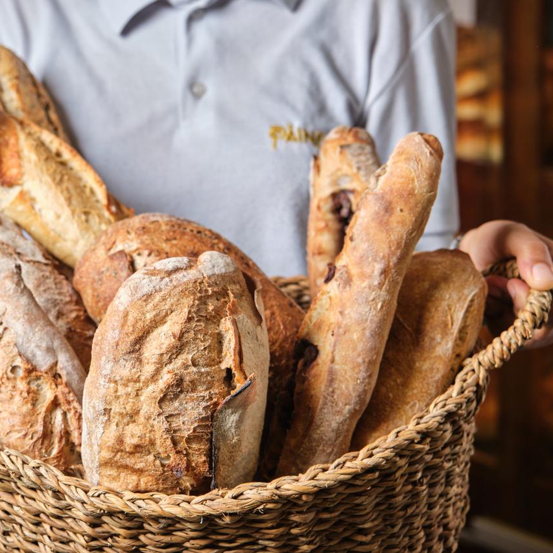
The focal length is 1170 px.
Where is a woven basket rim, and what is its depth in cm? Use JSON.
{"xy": [216, 499], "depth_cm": 80.2}
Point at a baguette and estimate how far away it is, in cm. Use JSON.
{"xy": [358, 305], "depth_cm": 93.2}
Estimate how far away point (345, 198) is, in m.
1.12
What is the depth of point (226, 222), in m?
1.32
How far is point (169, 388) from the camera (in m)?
0.85
